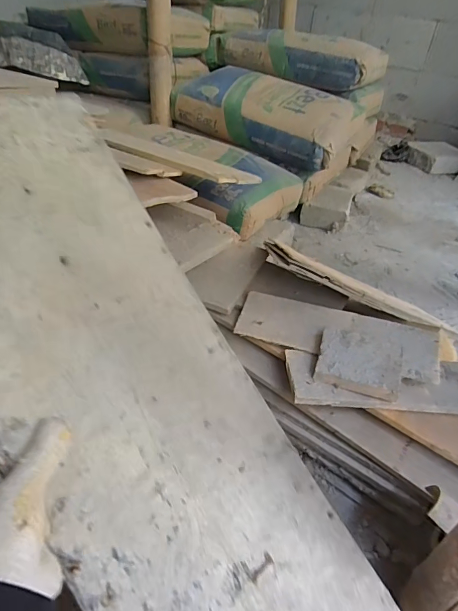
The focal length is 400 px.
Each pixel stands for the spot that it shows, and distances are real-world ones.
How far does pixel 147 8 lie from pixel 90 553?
134.2cm

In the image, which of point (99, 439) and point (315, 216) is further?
point (315, 216)

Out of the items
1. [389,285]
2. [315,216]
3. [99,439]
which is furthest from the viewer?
[315,216]

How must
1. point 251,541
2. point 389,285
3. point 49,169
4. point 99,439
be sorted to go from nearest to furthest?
point 99,439 → point 251,541 → point 49,169 → point 389,285

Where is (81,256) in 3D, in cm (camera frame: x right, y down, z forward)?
(-14.6, -4.9, 39.4)

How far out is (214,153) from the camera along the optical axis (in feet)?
3.75

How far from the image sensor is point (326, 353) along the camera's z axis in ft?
2.17

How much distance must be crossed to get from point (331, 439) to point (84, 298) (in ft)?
1.50

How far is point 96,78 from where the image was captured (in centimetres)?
138.7

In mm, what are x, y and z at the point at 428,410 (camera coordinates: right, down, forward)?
(311, 164, 626)

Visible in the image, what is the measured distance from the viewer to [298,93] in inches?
51.48

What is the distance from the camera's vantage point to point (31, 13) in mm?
1345

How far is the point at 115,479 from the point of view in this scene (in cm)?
33.1

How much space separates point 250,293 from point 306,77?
40.33 inches

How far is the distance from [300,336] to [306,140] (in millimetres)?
688

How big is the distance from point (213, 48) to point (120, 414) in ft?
5.06

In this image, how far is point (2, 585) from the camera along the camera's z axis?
23.5 cm

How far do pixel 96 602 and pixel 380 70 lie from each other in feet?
5.77

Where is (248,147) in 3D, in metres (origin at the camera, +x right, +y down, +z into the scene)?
(0.061, -0.485, 1.234)

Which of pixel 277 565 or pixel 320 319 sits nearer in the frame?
pixel 277 565

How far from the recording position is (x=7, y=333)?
0.33 meters

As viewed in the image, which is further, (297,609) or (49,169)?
(49,169)

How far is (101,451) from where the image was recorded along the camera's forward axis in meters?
0.33
